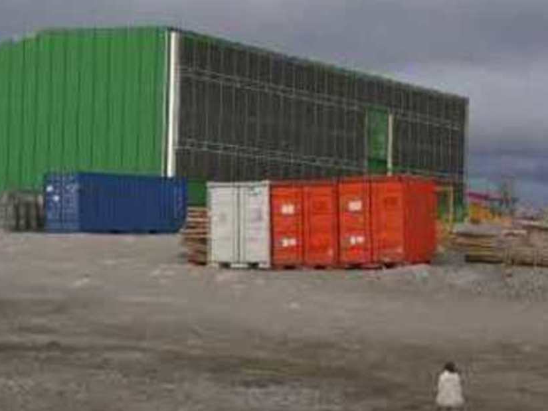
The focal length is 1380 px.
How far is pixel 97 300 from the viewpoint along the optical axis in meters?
30.0

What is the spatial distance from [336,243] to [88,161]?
34.4 metres

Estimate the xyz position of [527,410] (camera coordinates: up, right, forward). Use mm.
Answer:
(-2335, 2886, 15604)

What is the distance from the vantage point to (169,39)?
219 ft

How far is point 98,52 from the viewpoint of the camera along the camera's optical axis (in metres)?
69.7

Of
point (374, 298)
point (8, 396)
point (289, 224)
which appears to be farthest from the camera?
point (289, 224)

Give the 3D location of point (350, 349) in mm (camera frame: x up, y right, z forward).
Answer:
(-2408, 1275, 22965)

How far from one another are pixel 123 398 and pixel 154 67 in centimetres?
5257

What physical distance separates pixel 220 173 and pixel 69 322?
142ft

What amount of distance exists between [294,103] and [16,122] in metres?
14.8

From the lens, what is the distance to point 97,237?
50021mm

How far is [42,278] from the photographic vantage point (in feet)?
113

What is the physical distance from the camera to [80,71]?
70.0 meters

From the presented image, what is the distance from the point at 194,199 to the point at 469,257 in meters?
27.1

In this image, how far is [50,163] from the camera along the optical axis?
70715 mm

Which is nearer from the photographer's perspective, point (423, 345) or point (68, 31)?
point (423, 345)

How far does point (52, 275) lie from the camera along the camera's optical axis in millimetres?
35165

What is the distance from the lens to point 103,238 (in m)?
48.8

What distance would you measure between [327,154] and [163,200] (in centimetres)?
1845

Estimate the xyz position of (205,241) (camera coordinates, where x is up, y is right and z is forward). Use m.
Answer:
(-1.02, -1.94, 39.14)

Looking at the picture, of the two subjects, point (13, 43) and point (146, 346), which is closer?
point (146, 346)

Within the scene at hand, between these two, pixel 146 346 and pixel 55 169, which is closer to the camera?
pixel 146 346

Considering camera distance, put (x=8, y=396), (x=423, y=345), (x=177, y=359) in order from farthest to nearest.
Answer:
(x=423, y=345), (x=177, y=359), (x=8, y=396)
